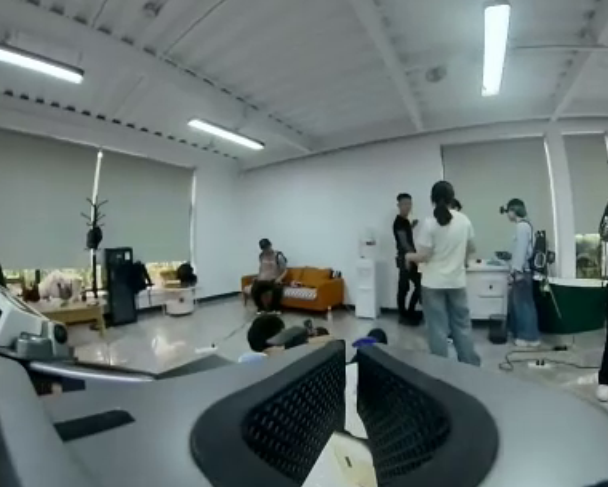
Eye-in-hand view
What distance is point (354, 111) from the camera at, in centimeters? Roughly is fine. approx. 296 cm
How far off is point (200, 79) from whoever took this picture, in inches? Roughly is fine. approx. 89 in
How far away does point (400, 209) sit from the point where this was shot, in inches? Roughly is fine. approx. 115 in
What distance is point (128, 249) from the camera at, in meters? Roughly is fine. approx. 3.17 m
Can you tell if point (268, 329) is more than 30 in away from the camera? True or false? true
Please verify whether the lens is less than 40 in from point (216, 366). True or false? true
